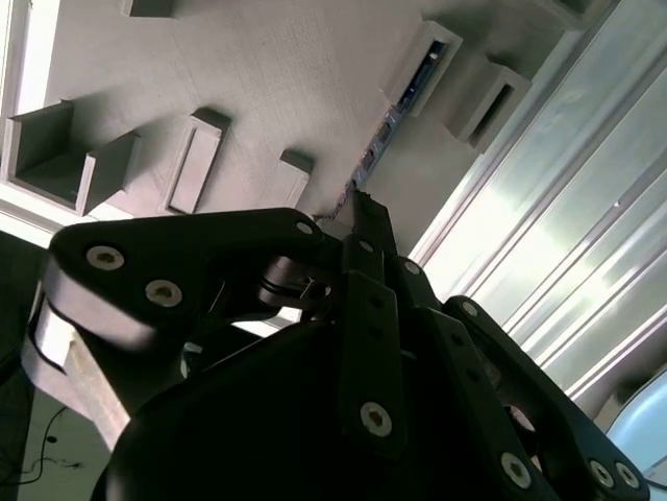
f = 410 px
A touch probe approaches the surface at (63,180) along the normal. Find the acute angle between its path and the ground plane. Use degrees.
6
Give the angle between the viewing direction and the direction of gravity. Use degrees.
29
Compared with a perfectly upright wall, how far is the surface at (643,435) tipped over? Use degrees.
86
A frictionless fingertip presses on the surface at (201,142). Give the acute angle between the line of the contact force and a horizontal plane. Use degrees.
85
